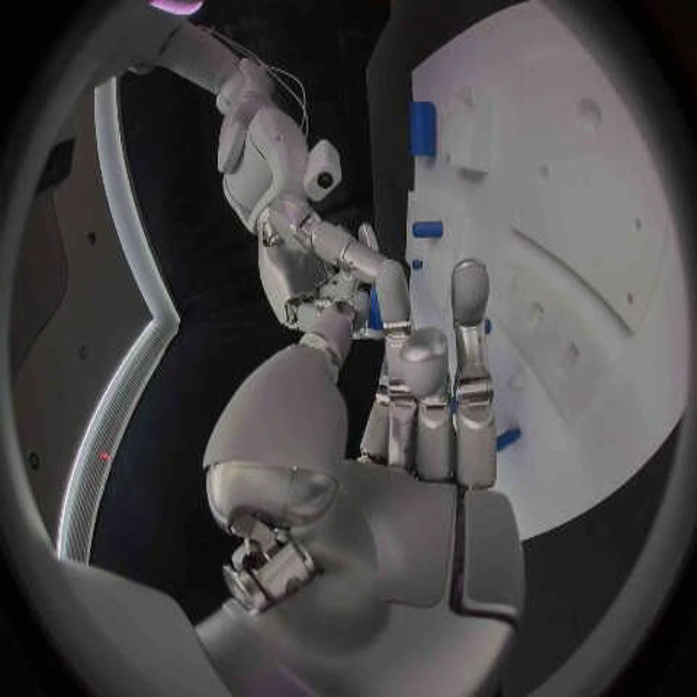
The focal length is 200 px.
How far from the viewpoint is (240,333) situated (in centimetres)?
112.1

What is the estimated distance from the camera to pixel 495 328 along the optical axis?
155 mm

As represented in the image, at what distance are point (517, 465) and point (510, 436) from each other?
29mm

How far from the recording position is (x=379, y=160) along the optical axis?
423mm

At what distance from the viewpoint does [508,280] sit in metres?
0.125

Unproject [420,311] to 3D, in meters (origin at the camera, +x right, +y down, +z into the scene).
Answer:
(0.124, -0.056, 0.341)

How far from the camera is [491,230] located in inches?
5.34

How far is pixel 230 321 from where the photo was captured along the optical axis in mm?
1216

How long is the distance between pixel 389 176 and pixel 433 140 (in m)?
0.240

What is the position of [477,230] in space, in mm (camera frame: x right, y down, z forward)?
(122, -94, 155)

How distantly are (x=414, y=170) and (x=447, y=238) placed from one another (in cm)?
14.8

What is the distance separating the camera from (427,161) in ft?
0.699

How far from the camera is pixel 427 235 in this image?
203 millimetres

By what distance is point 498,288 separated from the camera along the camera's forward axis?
0.139m

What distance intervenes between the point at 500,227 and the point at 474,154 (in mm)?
56

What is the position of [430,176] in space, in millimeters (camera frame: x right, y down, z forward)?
(108, -190, 216)
